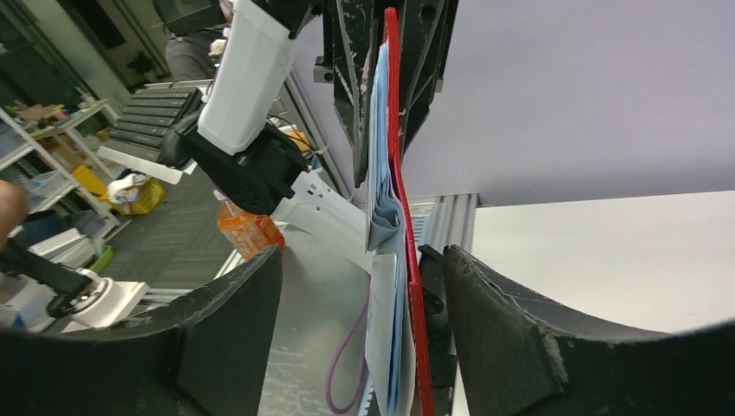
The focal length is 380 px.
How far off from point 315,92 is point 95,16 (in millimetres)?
4919

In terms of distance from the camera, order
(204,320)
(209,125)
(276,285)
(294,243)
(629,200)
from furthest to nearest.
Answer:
(294,243) > (629,200) > (209,125) > (276,285) > (204,320)

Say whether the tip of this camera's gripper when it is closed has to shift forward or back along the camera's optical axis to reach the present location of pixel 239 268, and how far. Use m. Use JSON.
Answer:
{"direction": "back", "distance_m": 0.034}

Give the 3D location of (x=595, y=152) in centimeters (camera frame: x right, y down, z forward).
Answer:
(40.4, -9.9, 65.3)

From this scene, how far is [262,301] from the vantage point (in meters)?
0.118

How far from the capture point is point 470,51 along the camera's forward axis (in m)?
0.597

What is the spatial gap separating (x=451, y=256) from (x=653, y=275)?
0.554 m

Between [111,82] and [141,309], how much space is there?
4.616 metres

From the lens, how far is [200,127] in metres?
0.399

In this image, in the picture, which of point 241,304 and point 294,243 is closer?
point 241,304

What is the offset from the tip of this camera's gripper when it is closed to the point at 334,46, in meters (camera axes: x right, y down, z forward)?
(-0.015, -0.107, 0.057)

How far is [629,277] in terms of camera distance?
0.540 metres

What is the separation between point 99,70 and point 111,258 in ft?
8.792

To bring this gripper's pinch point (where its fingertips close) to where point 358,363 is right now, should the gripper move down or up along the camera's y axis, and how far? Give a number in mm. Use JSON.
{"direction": "down", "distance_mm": 227}

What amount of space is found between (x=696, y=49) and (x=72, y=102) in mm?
5191

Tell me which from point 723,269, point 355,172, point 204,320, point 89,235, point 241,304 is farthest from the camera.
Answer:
point 89,235

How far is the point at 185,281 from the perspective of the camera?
2275mm

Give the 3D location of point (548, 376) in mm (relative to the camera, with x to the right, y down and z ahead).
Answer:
(31, 29, 64)

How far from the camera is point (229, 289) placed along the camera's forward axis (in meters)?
0.097

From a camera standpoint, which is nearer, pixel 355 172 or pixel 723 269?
pixel 355 172

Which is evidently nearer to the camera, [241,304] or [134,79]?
[241,304]

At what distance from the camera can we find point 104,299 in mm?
837

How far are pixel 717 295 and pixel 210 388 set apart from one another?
63.9cm

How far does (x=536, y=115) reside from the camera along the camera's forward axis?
639mm

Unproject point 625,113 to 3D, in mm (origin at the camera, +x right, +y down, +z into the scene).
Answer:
(415, -154, 593)

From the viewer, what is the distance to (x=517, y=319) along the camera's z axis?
3.05 inches

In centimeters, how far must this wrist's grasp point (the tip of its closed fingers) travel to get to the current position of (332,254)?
66.6
